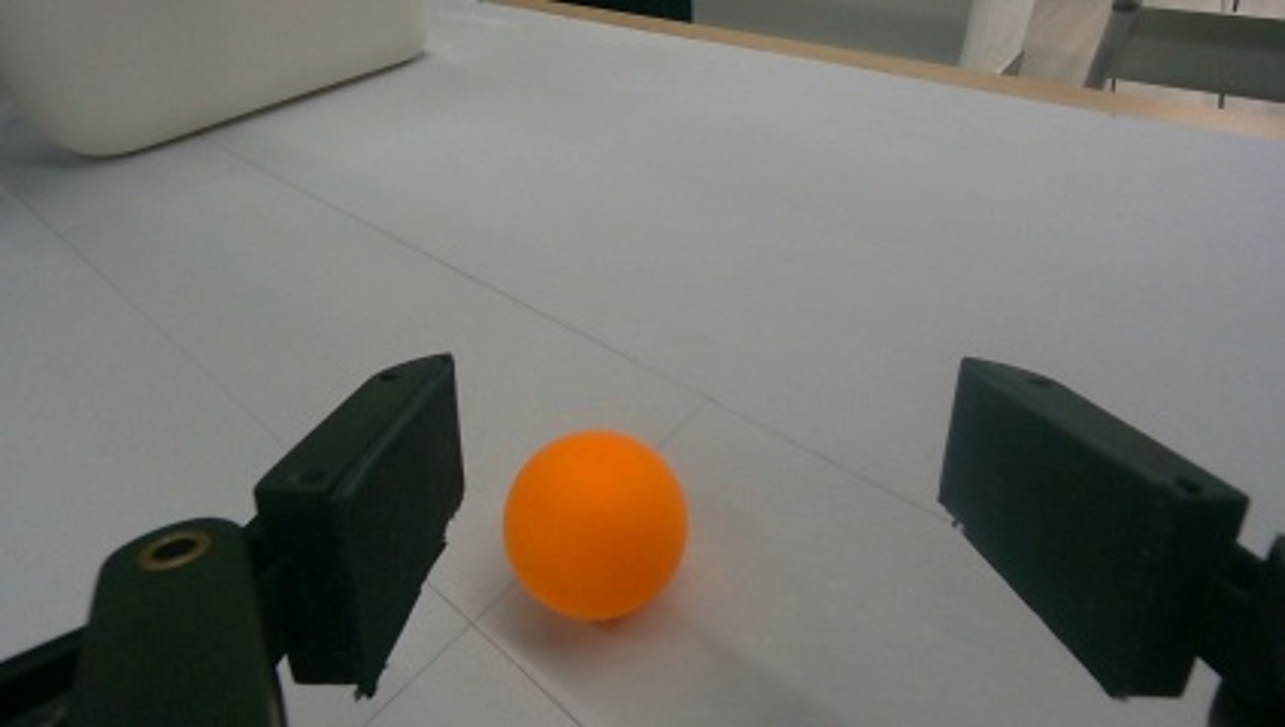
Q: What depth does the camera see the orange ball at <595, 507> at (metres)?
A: 0.131
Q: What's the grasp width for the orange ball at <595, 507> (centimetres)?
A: 3.7
